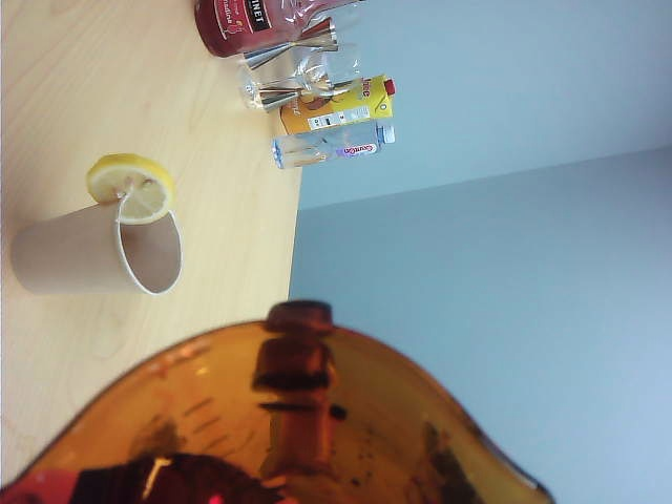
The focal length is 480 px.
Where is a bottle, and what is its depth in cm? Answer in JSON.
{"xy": [358, 139], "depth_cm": 90.9}
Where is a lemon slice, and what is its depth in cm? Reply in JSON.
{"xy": [133, 179], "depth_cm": 31.3}
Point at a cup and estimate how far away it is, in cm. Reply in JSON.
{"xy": [82, 251], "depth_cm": 31.3}
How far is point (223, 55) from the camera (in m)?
0.725
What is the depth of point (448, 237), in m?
2.440
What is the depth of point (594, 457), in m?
1.623
